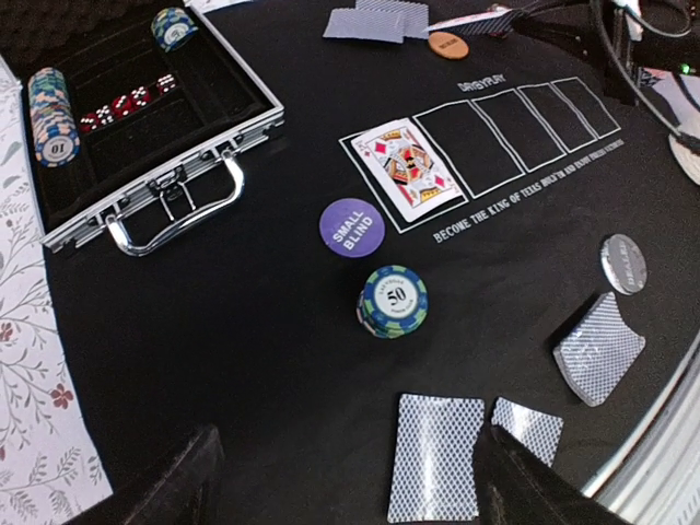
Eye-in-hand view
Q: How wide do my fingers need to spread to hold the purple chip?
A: 45mm, roughly.
